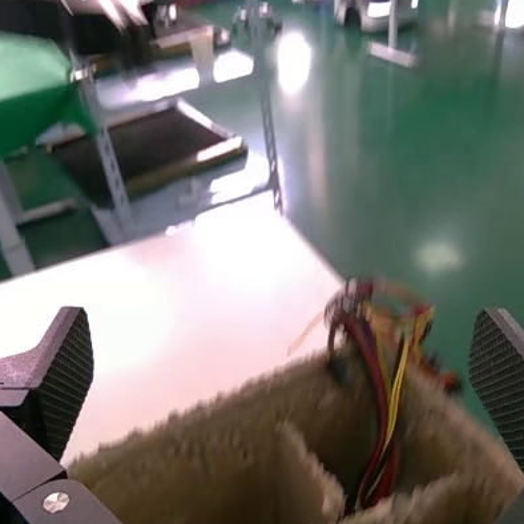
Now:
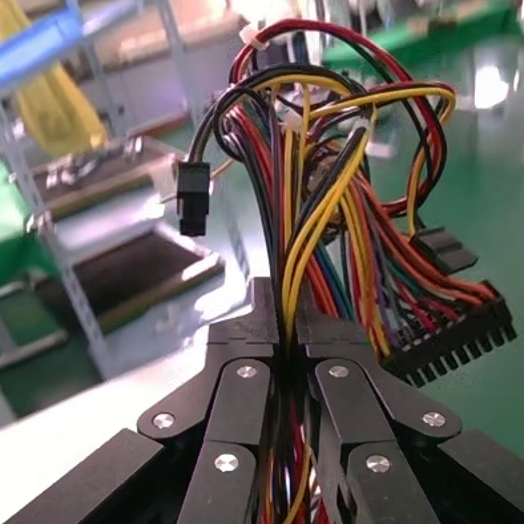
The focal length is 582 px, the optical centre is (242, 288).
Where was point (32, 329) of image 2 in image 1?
[37, 194]
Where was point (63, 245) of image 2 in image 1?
[100, 103]
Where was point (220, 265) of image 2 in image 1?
[243, 148]
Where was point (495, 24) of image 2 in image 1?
out of view
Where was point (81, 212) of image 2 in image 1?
[115, 74]
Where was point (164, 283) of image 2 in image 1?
[186, 160]
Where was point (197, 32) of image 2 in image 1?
out of view
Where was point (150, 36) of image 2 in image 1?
out of view
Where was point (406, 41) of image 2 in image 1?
out of view
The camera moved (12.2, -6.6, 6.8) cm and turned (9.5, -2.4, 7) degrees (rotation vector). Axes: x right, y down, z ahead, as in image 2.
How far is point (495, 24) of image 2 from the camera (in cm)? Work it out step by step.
In image 1: out of view, so can't triangulate
Depth ≈ 376.7 cm
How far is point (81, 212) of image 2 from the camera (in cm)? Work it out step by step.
In image 1: (115, 74)
Lens distortion: small
Corrected for the turn = (115, 74) rotated by (-9.5, 2.4, -7) degrees = (127, 194)
Disparity in x = 127 - 81 = 46 px
Pixels from centre = 127 - 242 = -115 px
Depth = (focal length * move right - pixels from centre * move ahead) / disparity = (582 * 12.2 - (-115) * 6.8) / 46 = (7100.4 - (-782)) / 46 = 7882.4 / 46 = 171.4 cm
